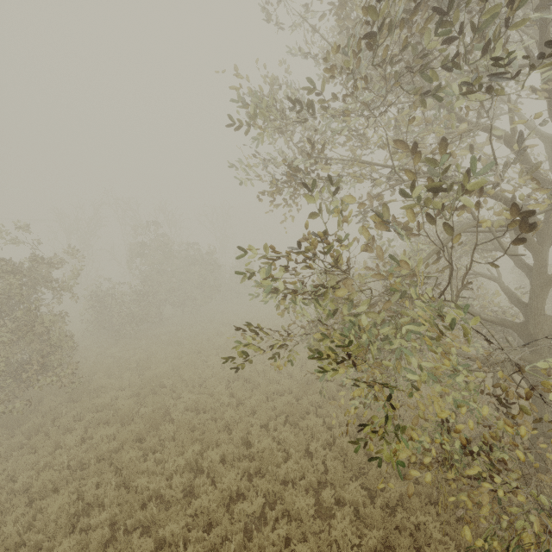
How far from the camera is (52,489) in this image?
791 centimetres

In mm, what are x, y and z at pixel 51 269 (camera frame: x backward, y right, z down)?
(-12094, -9845, -283)

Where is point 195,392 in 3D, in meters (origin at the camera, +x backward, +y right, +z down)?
(-11.90, -3.48, 5.04)

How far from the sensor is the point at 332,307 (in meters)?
4.51

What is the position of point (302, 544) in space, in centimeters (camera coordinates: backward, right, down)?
(-573, 55, 558)

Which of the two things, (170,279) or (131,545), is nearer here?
(131,545)

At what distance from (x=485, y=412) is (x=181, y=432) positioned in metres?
9.14

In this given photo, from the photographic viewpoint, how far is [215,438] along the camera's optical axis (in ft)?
29.7

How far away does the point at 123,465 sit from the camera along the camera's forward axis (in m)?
7.99

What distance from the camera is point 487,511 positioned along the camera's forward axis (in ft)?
14.1

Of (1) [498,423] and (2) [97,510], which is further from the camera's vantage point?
(2) [97,510]

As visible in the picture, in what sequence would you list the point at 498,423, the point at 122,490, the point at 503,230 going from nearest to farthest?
1. the point at 498,423
2. the point at 503,230
3. the point at 122,490

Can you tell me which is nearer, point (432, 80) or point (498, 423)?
point (498, 423)

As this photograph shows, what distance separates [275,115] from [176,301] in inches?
778

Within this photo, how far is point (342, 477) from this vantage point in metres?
7.46

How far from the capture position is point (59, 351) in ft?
37.0

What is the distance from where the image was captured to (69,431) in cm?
1021

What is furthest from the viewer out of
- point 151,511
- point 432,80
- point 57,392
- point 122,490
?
point 57,392

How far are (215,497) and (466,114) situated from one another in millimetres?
9169

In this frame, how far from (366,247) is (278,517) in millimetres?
7002

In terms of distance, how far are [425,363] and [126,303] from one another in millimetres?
19281

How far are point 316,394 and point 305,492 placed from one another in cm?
377
